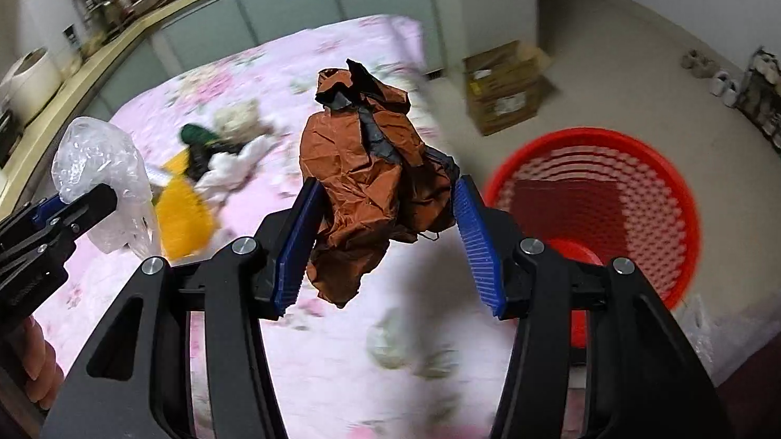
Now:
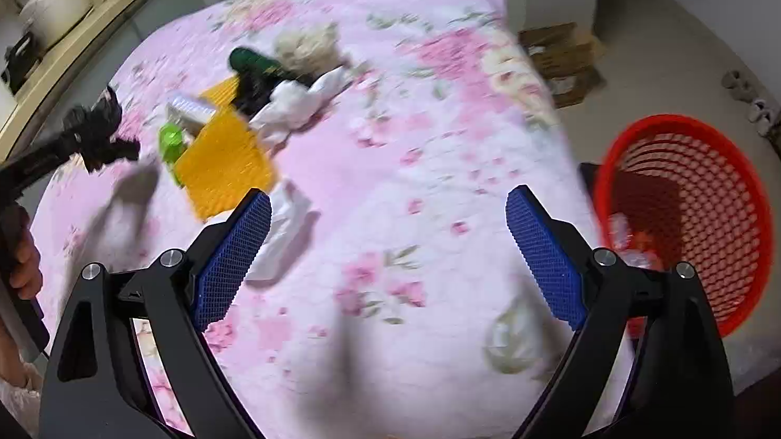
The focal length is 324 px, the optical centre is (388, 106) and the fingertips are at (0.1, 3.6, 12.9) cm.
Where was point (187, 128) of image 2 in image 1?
[155, 192]
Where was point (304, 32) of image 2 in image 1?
[234, 108]
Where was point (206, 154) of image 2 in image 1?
[167, 214]
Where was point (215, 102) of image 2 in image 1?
[173, 171]
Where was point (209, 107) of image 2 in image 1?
[168, 175]
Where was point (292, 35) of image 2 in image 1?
[226, 112]
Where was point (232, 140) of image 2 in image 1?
[184, 201]
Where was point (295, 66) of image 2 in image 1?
[229, 137]
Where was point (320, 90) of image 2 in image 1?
[247, 156]
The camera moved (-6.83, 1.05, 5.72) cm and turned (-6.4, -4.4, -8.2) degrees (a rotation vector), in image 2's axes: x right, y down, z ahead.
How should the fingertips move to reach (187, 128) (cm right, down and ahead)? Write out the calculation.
Match in image 1: (155, 192)
Lens distortion: too large to triangulate
Estimated depth ≈ 23.7 cm
Right of the camera ≈ -17.1 cm
Down from the camera ≈ 1.9 cm
Offset = (right, down, depth) − fingertips = (-17.1, 1.9, 23.7) − (0.1, 3.6, 12.9) = (-17.2, -1.7, 10.8) cm
Would the fingertips close on that exact spot? no
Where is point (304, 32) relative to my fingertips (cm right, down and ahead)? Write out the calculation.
Match in image 1: (234, 108)
Lens distortion: too large to triangulate
Estimated depth ≈ 30.3 cm
Right of the camera ≈ -8.3 cm
Down from the camera ≈ -7.2 cm
Offset = (right, down, depth) − fingertips = (-8.3, -7.2, 30.3) − (0.1, 3.6, 12.9) = (-8.4, -10.8, 17.4) cm
Would the fingertips close on that exact spot? no
